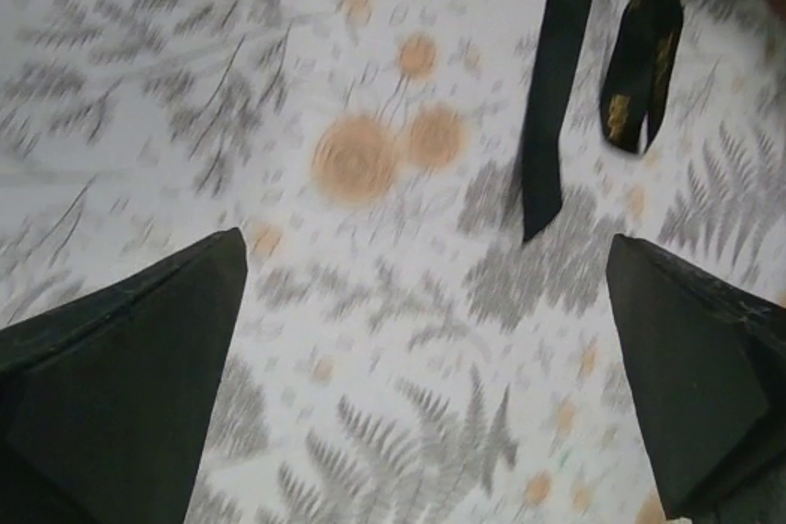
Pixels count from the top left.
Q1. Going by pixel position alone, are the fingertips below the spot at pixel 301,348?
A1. No.

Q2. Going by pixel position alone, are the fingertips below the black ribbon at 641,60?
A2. Yes.

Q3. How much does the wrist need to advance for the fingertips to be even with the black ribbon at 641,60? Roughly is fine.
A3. Around 18 cm.

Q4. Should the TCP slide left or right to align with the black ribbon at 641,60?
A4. Right.

